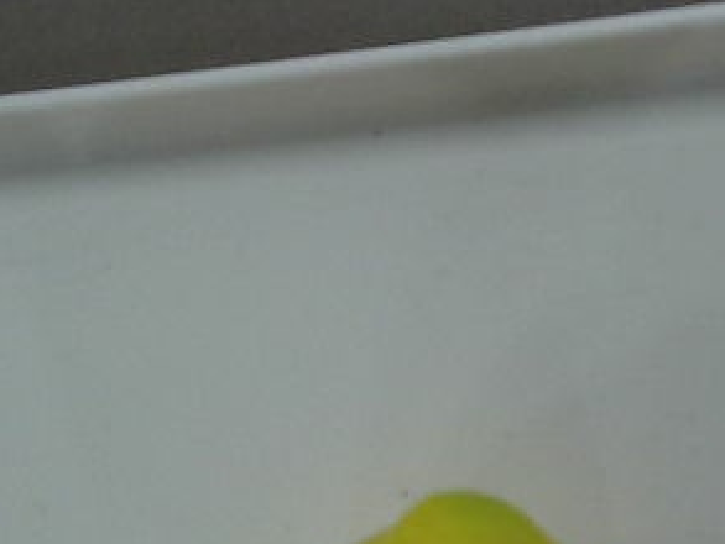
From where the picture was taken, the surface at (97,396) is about 7 in away.
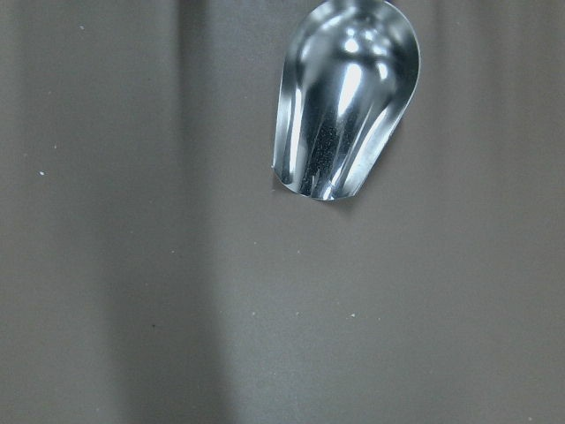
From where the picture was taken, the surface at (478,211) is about 13 in away.
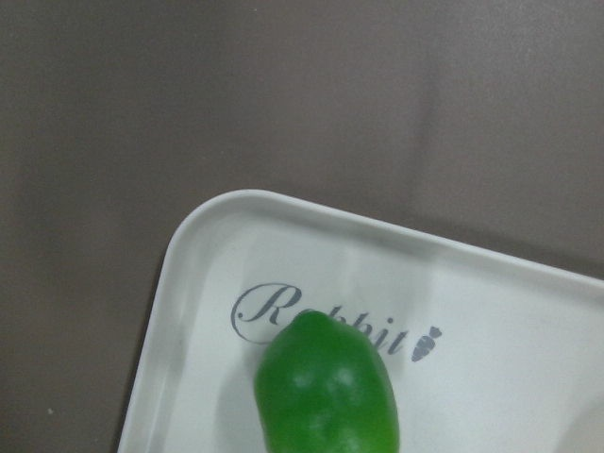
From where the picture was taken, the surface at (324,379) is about 6 in away.
